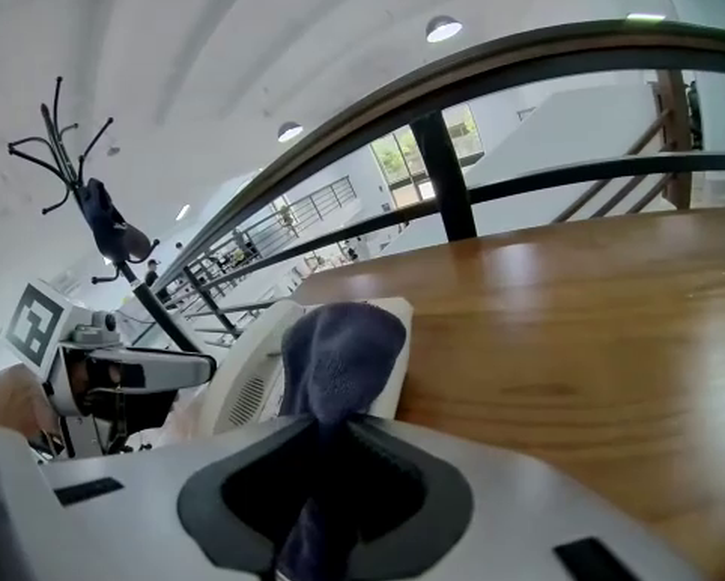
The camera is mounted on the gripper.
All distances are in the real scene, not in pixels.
The spot at column 131, row 331 lies at a distance from the spot at column 468, row 377 of about 223.2 centimeters.
Seen from the camera, of the spot at column 254, row 340 and the spot at column 408, row 206 the further one is the spot at column 408, row 206.
Out of the spot at column 444, row 196 and the spot at column 441, row 398, the one further from the camera is the spot at column 444, row 196.
The vector from the spot at column 444, row 196 to the spot at column 408, row 206 has a length of 7.8 centimeters.
The real-world distance between the spot at column 441, row 398 and the spot at column 169, row 122 is approximately 576.4 centimeters.
The spot at column 468, row 377 has a depth from the camera of 17.5 centimeters.
Of the spot at column 169, row 122 and the spot at column 131, row 331, the one with the larger depth is the spot at column 169, row 122.
